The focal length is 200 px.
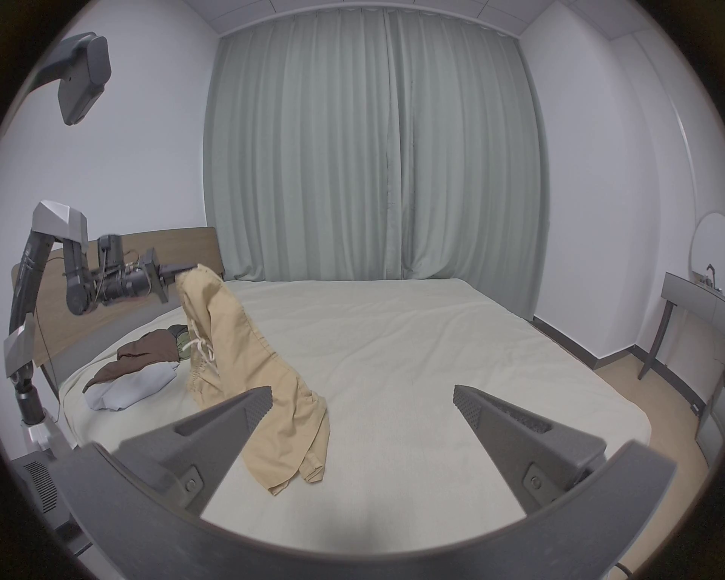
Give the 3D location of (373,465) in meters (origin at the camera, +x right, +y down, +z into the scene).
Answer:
(0.020, 0.301, 0.268)

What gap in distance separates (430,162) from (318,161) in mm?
786

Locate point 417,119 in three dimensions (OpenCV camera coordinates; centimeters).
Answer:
(39.9, -120.5, 107.9)

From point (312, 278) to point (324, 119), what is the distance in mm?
1207

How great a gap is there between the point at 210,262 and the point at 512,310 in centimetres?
255.4

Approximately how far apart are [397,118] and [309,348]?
149.1 cm

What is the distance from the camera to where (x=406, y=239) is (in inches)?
54.69

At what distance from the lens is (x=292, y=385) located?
0.339 m

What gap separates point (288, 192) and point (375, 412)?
1443 millimetres

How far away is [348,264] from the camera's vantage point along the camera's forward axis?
57.30 inches

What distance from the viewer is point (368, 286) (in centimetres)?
129.9

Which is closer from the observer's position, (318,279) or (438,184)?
(438,184)

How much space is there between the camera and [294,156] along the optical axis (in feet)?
3.971

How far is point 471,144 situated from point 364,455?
1.767 meters

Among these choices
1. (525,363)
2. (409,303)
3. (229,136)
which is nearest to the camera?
(525,363)

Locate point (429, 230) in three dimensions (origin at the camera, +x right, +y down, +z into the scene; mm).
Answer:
(487, -426, 1332)

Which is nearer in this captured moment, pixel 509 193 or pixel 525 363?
pixel 525 363

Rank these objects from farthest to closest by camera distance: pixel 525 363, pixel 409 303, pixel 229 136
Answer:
1. pixel 229 136
2. pixel 409 303
3. pixel 525 363

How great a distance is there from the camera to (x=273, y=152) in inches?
47.27

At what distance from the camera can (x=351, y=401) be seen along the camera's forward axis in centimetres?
41.2

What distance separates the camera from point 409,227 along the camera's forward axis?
1368 mm

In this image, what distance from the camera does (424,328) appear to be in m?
0.733

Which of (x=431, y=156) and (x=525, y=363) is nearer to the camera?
(x=525, y=363)
